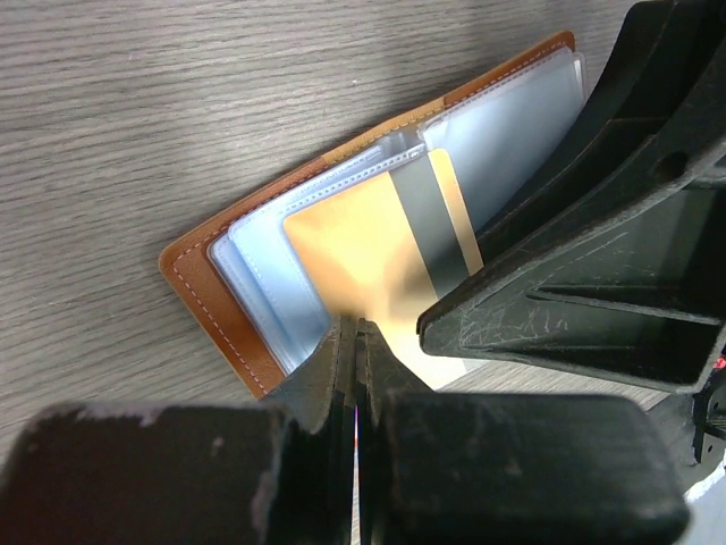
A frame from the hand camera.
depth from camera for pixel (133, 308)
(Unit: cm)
It's roughly 12.7 centimeters from the lens.
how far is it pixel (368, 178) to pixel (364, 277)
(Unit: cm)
Just about 3.1 centimeters.
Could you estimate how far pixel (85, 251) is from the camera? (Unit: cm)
Somewhere near 11.8 centimeters.
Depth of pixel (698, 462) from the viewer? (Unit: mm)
It's about 336 millimeters away.
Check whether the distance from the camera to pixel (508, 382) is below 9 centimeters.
no
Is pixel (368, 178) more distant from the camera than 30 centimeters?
no
